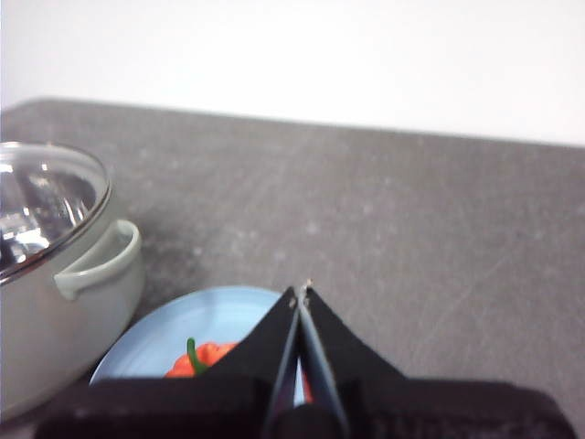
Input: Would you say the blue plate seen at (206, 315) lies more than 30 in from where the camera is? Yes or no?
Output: no
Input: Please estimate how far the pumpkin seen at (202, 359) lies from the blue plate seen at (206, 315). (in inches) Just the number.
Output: 3.9
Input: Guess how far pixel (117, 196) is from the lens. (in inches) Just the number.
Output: 14.6
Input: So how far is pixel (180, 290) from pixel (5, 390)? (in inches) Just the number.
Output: 7.0
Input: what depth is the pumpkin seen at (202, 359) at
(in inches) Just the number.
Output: 12.0
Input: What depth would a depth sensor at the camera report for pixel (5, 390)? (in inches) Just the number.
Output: 11.4
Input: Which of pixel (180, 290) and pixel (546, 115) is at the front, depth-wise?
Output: pixel (180, 290)
